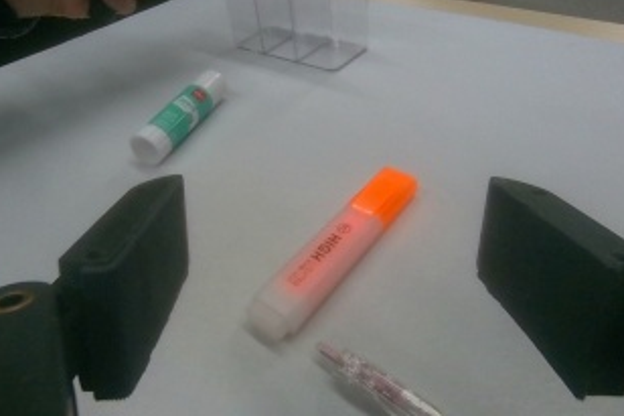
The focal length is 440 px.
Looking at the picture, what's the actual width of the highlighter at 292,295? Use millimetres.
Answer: 24 millimetres
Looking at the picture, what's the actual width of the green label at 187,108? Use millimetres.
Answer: 23 millimetres
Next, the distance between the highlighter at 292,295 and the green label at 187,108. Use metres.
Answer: 0.181 metres
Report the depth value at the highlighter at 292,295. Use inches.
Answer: 7.8 inches
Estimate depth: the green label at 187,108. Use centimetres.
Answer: 32.5 centimetres
